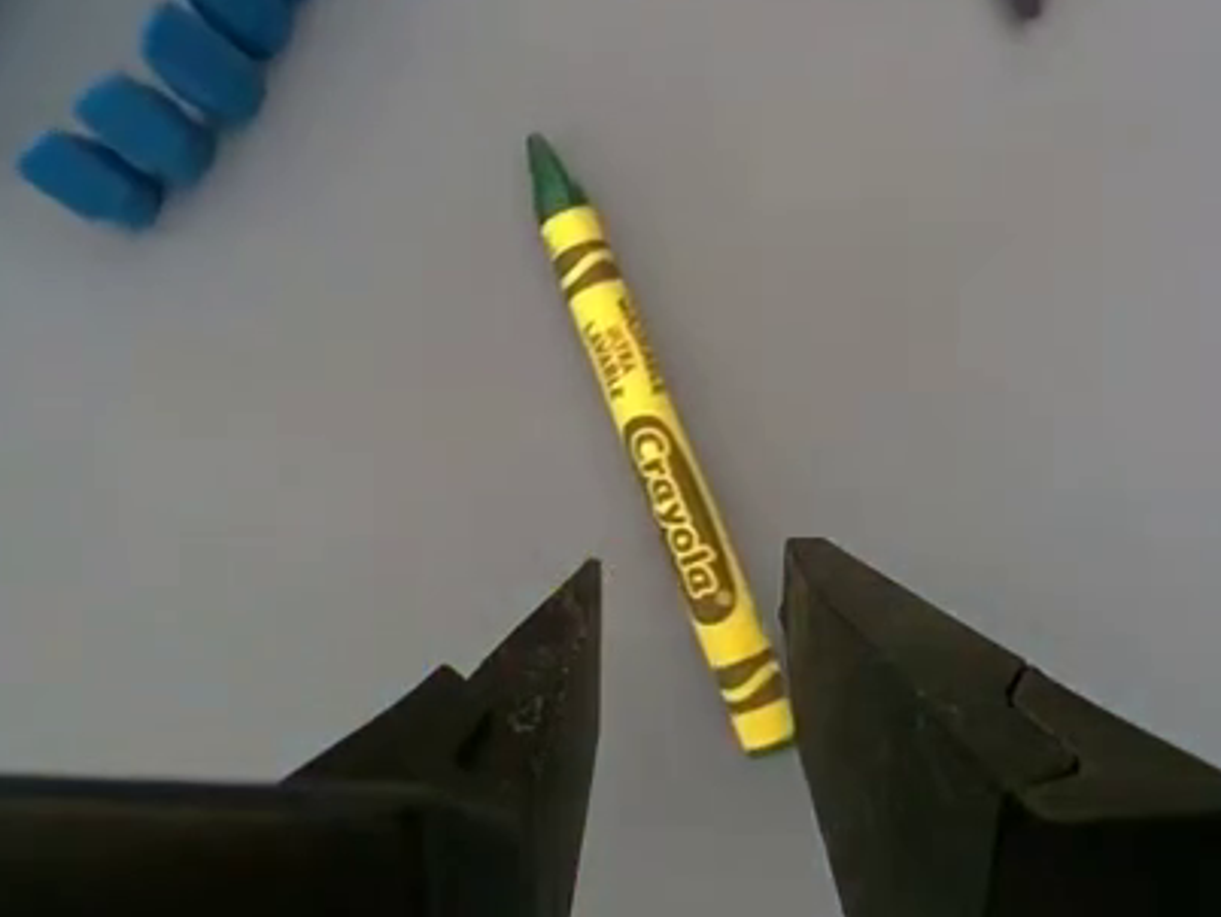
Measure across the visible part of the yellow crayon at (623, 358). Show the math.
Real size ≈ 9.4 cm
Opposite edges: (537, 138), (777, 749)
Size in the image = √((777 − 537)² + (749 − 138)²) = 656 px
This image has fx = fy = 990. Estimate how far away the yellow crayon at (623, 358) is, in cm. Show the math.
Distance = focal length × real size ÷ size in the image = 990 × 9.4 ÷ 656 = 14.2 cm
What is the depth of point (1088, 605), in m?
0.131
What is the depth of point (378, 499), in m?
0.148
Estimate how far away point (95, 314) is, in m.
0.158
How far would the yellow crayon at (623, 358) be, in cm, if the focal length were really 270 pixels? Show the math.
Distance = focal length × real size ÷ size in the image = 270 × 9.4 ÷ 656 = 3.9 cm
